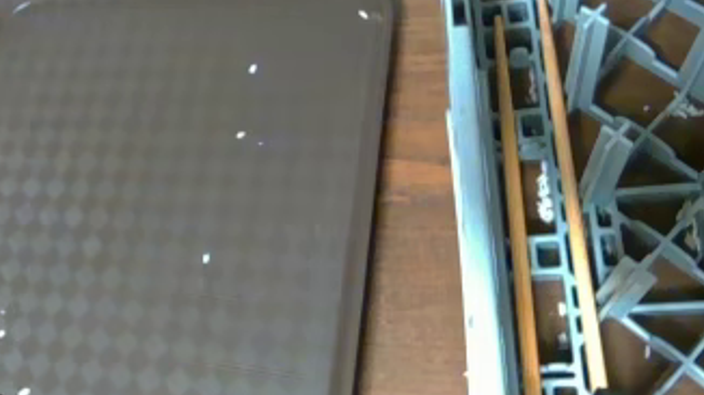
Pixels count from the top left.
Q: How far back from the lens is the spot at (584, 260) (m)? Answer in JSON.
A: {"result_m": 0.330}
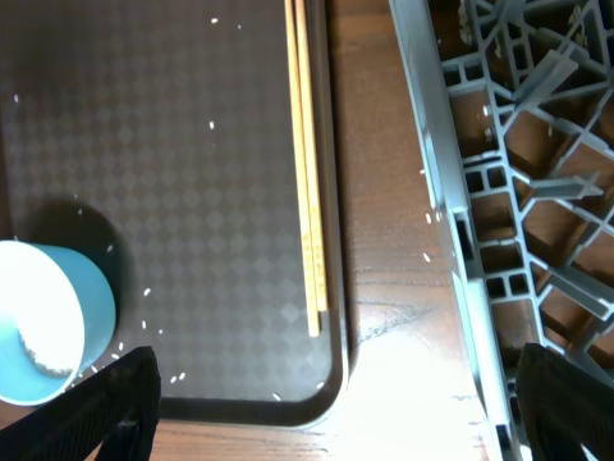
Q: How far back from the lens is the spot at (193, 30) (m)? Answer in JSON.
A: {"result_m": 0.308}
